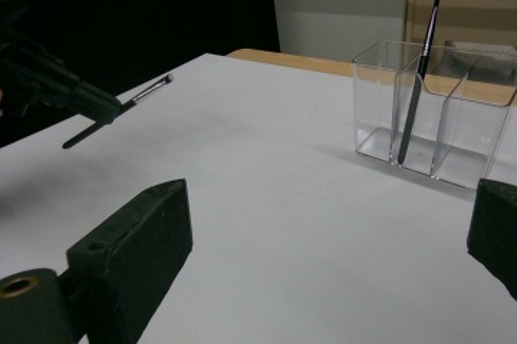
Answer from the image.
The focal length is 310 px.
### How wide must the gripper open to fit around the holder at (470, 85), in meters? No need to be exact. Leave out the unit.
0.13

### What's the depth of the black pen at (425, 56) in this frame, in meters? No need to be exact. Leave out the unit.
0.28

